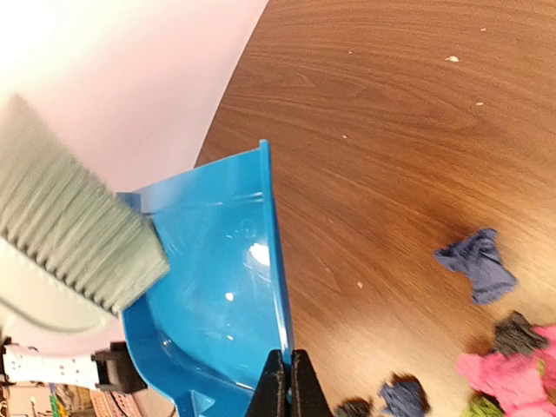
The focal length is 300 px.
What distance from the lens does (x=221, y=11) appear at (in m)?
0.452

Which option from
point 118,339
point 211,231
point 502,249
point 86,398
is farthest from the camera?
point 86,398

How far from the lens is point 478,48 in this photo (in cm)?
20.9

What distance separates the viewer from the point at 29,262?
11.4cm

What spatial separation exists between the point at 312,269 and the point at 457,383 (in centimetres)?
18.6

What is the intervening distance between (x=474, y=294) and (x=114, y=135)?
1.722ft

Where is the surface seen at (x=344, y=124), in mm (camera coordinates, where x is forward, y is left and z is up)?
(306, -67, 89)

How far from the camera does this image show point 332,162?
0.311 meters

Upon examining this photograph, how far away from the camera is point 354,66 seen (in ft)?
1.004

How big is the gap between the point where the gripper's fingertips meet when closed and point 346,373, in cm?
21.1

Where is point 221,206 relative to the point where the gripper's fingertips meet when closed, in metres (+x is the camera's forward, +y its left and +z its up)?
(0.034, 0.028, 0.055)

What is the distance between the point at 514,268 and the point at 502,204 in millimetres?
51

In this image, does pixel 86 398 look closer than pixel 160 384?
No

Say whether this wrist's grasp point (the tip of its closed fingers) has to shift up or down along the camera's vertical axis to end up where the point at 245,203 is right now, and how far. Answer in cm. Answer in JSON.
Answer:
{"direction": "up", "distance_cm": 5.6}

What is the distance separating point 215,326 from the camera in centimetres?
13.8

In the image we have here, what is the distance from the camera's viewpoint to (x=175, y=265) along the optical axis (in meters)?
0.151

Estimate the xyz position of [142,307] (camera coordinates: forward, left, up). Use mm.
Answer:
(171, 92, -66)

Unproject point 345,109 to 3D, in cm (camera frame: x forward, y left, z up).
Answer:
(30.8, -6.9, 10.8)

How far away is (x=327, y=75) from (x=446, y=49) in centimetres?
14.7

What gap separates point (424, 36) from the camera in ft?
0.816

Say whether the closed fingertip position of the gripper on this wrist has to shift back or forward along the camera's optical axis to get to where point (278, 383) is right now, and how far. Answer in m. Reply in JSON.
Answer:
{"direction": "back", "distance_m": 0.021}

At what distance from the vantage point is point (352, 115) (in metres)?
0.301

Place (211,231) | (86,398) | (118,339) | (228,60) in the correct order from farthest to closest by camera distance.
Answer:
(86,398)
(118,339)
(228,60)
(211,231)

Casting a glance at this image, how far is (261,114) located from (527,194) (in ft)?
1.114

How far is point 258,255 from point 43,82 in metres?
0.457

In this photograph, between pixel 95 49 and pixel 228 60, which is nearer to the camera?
pixel 95 49

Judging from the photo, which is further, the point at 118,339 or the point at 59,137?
the point at 118,339
